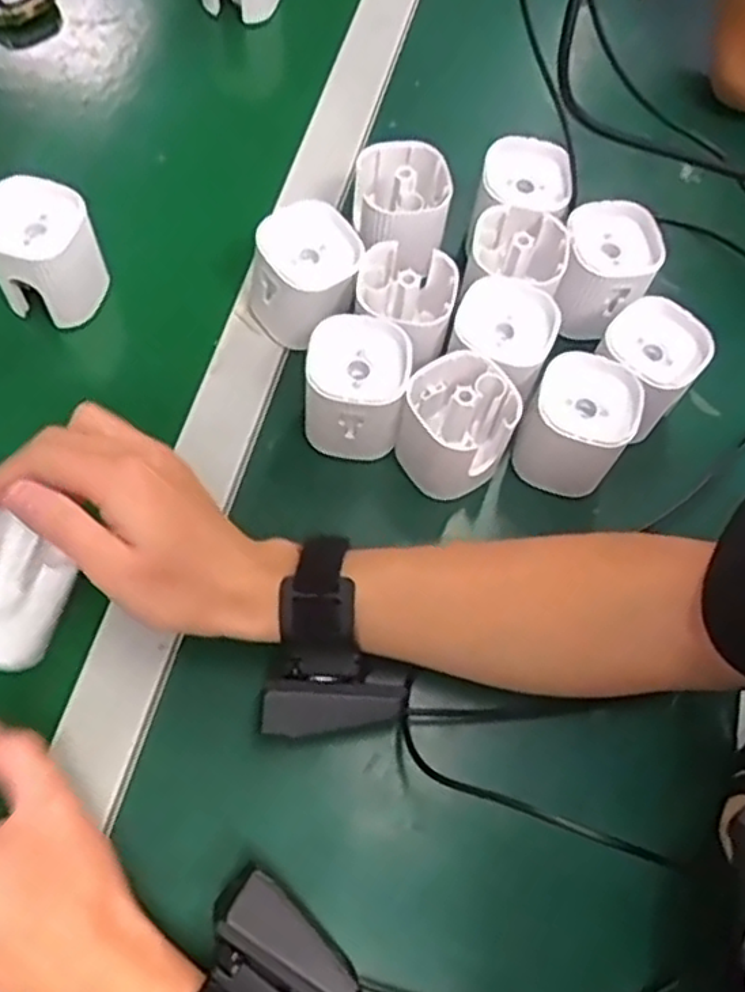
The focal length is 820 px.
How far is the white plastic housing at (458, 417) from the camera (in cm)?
45.7
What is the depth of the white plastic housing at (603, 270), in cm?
50.0
